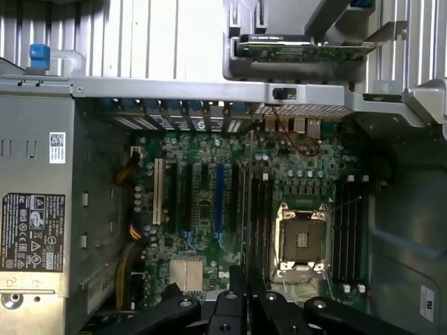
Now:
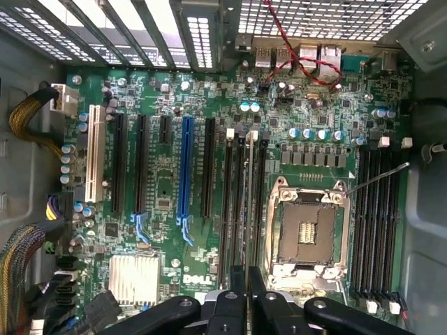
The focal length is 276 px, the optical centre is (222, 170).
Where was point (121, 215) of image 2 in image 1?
[175, 232]
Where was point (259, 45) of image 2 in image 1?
[267, 118]
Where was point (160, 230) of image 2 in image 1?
[202, 241]
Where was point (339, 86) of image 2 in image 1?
[320, 141]
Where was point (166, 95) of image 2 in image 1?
[204, 149]
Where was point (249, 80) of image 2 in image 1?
[261, 139]
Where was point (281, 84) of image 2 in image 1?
[282, 141]
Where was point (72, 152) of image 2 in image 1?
[141, 190]
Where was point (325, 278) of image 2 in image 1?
[315, 270]
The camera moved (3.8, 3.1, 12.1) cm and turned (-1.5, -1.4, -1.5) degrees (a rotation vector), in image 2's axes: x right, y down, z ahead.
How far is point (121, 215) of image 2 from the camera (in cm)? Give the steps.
Same point in image 1: (175, 232)
Lens distortion: small
Without the rotation = (175, 232) rotated by (1.5, 1.4, 1.5) degrees = (181, 223)
Disparity in x = 181 − 121 = 60 px
Pixels from centre = 181 − 222 = -41 px
Depth = (focal length × move right − pixels from centre × move ahead) / disparity = (276 × 3.8 − (-41) × 12.1) / 60 = (1048.8 − (-496.1)) / 60 = 1544.9 / 60 = 25.7 cm
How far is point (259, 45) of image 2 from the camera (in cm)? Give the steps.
Same point in image 1: (267, 118)
Lens distortion: small
Without the rotation = (267, 118) rotated by (1.5, 1.4, 1.5) degrees = (276, 112)
Disparity in y = 112 − 45 = 67 px
Pixels from centre = 112 − 170 = -58 px
Depth = (focal length × move down − pixels from centre × move ahead) / disparity = (276 × 3.1 − (-58) × 12.1) / 67 = (855.6 − (-701.8)) / 67 = 1557.4 / 67 = 23.2 cm
